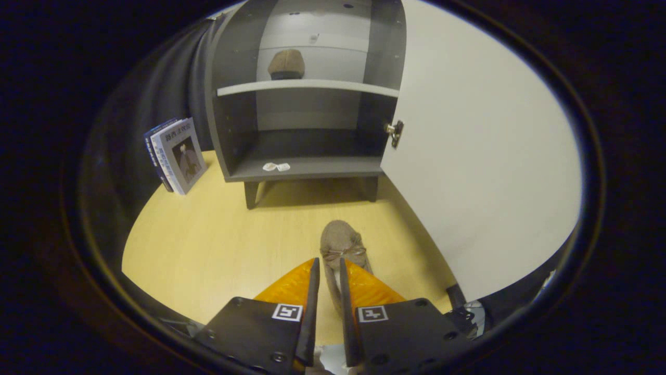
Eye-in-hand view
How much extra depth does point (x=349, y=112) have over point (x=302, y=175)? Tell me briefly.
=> Around 20.8 centimeters, I think.
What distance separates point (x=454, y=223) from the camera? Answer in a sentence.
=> Its depth is about 19.2 centimeters.
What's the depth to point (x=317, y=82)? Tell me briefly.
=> About 22.4 centimeters.
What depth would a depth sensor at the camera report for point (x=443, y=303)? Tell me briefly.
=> Somewhere near 23.2 centimeters.
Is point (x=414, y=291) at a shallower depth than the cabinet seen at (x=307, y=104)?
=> yes
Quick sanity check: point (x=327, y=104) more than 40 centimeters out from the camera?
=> yes
